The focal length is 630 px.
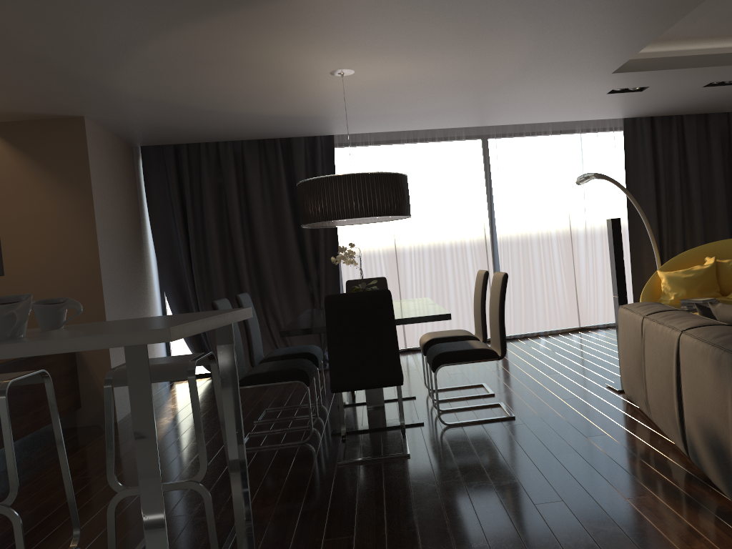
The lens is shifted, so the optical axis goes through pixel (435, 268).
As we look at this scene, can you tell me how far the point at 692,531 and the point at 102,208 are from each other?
16.4 feet

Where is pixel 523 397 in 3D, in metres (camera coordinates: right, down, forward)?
(0.66, 0.97, 4.72)

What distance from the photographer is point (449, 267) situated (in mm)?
7478

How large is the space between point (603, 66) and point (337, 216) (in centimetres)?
253

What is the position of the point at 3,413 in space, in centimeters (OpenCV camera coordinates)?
(-165, 55, 240)

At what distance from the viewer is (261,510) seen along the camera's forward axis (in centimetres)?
298

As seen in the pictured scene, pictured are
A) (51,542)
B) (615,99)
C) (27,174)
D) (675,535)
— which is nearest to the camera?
(675,535)

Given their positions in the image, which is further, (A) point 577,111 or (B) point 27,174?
(A) point 577,111

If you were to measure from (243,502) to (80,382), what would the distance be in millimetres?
3448

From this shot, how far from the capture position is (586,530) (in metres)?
2.47

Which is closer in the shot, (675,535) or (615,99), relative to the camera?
(675,535)

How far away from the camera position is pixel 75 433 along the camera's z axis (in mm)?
4892

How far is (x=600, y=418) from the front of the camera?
397 centimetres

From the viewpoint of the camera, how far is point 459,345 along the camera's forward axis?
14.2 ft

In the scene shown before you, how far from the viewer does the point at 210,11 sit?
10.7 feet

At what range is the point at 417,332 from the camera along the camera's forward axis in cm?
743

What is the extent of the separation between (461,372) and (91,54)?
387 cm

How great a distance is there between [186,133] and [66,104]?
4.50 ft

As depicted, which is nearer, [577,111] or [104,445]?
[104,445]

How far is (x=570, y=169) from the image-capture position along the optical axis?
25.4 feet

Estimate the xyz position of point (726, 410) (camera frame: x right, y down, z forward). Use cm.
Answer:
(112, 55, 242)

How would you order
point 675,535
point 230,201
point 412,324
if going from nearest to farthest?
point 675,535
point 230,201
point 412,324

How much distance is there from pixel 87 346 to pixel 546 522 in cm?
184
